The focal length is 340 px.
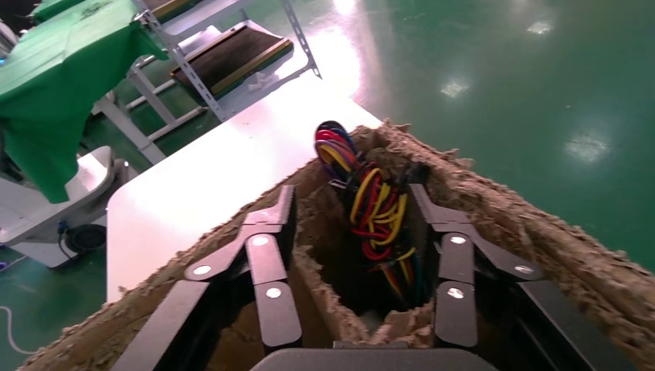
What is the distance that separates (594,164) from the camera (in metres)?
1.218

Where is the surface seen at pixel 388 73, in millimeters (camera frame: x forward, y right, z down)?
(2072, 355, -710)

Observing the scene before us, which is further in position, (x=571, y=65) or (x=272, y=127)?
(x=571, y=65)

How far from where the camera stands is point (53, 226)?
1.615 metres

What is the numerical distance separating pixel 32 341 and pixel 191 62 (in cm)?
158.4

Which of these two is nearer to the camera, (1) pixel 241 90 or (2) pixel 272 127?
(2) pixel 272 127

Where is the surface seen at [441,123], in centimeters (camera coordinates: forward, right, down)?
(162.9, 53.7, -31.8)

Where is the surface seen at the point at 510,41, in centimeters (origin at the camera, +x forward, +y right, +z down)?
(185.9, 100.0, -82.2)

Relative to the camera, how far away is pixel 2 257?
2.087 meters

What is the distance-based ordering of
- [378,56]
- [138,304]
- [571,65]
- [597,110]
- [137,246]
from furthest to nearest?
1. [378,56]
2. [571,65]
3. [597,110]
4. [137,246]
5. [138,304]

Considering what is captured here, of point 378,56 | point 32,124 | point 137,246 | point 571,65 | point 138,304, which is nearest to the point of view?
point 138,304

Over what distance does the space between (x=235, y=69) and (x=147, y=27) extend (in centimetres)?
52.1

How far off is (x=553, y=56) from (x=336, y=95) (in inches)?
58.54

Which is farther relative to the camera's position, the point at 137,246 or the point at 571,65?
the point at 571,65

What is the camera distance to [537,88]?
1559mm

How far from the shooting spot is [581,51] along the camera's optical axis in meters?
1.616

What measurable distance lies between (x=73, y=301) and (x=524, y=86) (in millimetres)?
2417

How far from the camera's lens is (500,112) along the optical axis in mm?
1544

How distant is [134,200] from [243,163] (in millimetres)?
281

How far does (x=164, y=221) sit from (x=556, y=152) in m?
1.379

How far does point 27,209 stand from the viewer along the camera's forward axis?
5.085 feet

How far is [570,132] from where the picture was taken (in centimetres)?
134.2

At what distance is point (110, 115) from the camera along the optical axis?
4.127 feet
